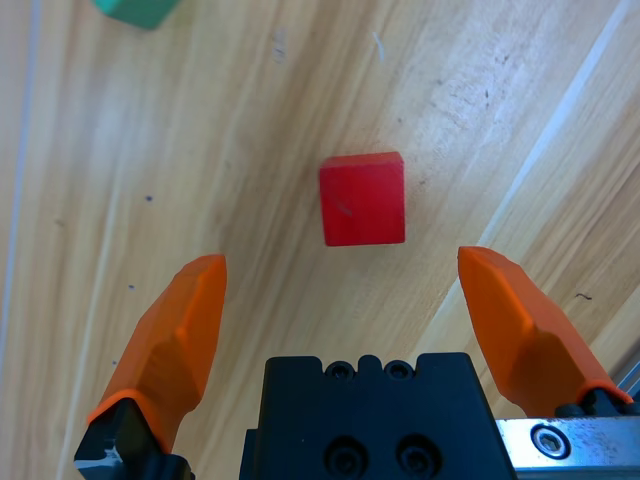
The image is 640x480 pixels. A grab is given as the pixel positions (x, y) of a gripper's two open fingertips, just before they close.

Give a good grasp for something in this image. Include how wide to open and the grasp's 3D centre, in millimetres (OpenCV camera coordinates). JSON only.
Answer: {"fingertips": [[309, 195], [423, 190]], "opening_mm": 62, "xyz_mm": [25, -27, 214]}

